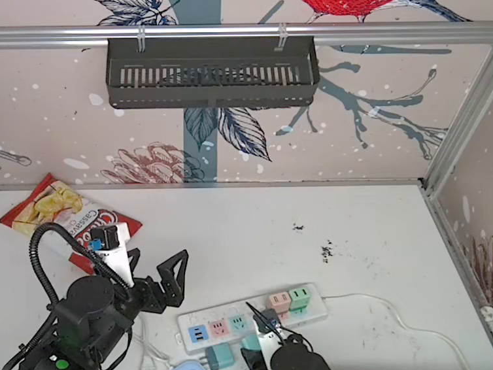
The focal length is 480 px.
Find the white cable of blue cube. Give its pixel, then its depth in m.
(144, 344), 0.948 m
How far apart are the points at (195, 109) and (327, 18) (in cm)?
33.9
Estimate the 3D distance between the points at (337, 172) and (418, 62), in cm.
33.6
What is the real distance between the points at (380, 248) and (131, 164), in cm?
64.4
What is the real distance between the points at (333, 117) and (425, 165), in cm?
30.5
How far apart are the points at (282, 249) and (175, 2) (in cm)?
58.7
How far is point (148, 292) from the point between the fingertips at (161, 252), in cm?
10.9
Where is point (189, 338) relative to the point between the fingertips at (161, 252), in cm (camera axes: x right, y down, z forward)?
4.7, 17.9, 16.6
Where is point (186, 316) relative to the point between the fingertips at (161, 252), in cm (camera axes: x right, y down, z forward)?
4.1, 14.1, 20.1
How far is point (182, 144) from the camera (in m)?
1.193
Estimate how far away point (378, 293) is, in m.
1.041
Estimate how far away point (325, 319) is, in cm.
98.0
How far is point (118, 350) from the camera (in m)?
0.659
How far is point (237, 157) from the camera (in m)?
1.224
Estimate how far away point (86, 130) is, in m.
1.148
